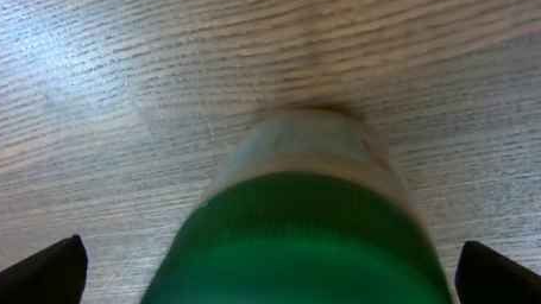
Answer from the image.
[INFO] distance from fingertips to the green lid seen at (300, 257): 1 in.
